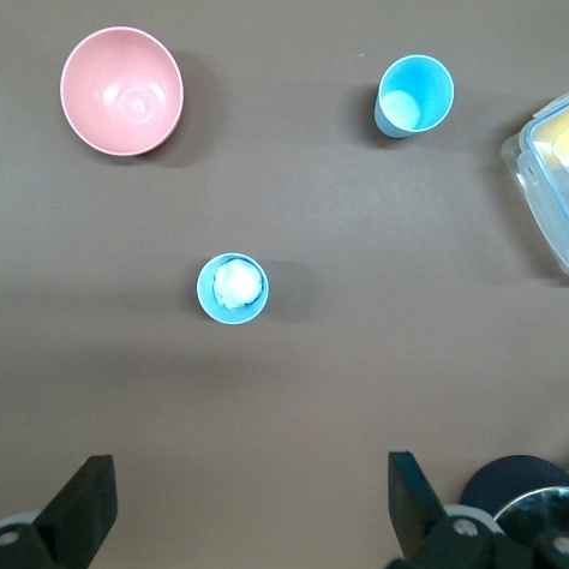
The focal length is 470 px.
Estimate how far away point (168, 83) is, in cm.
52.2
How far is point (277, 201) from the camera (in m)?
0.565
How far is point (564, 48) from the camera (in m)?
0.538
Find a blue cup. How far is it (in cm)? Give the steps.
Position in the image: (415, 95)
Opposite edges: (414, 55), (414, 132)
Apparent size = 132 - 55 = 77 px
Actual size ≈ 8.7 cm
Distance = focal length · actual size / apparent size = 470 · 8.7 / 77 = 53.1 cm
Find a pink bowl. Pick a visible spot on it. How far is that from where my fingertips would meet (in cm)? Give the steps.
Where the fingertips would meet: pixel (253, 459), depth ≈ 16.4 cm
Pink bowl: pixel (121, 95), depth ≈ 53.7 cm
Ahead = object depth - fingertip depth = 53.7 - 16.4 = 37.3 cm
Right of the fingertips ≈ -17.8 cm
Down from the fingertips ≈ -28.6 cm
Distance = √(ahead² + right² + down²) = √(37.3² + (-17.8)² + (-28.6)²) = 50.3 cm
